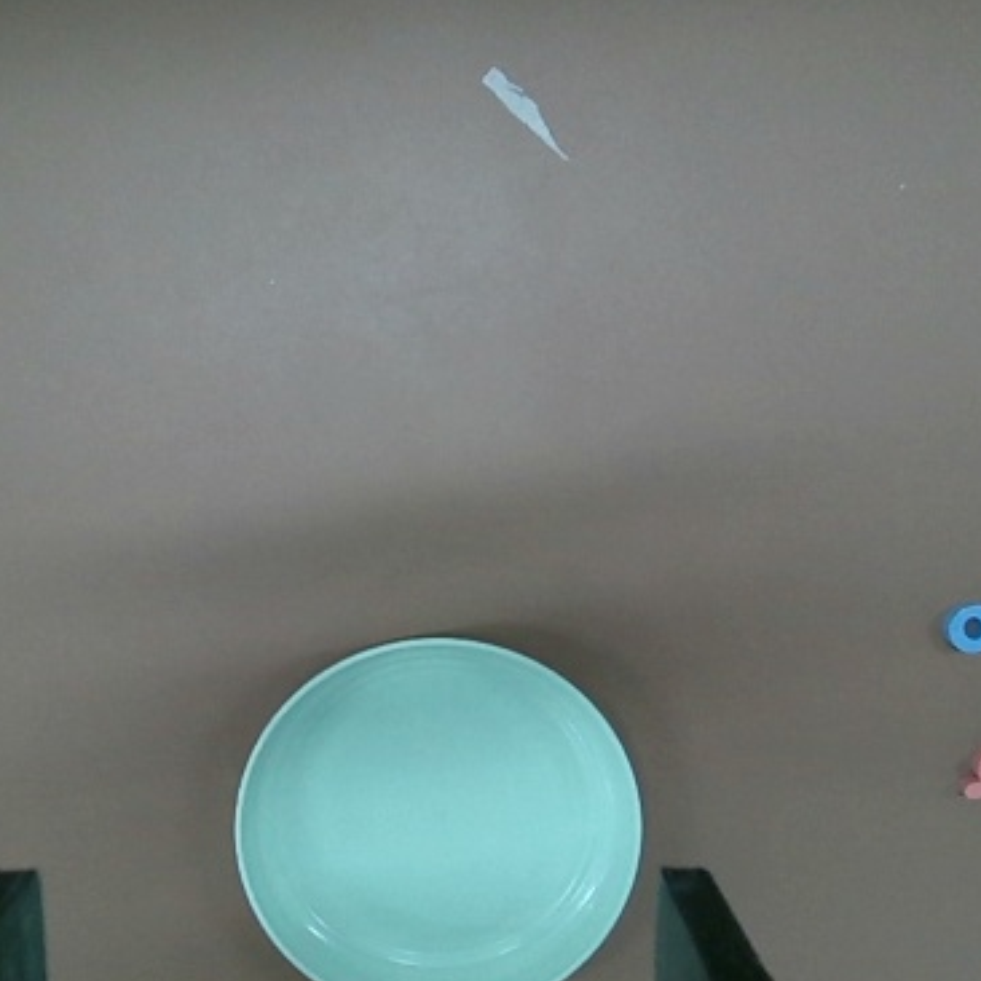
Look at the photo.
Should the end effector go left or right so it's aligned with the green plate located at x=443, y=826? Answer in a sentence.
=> That's right.
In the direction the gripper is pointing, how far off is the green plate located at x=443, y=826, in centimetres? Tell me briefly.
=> 35.0 cm more.
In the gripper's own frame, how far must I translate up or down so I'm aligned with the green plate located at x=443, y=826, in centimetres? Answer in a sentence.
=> Shift 13.5 cm down.
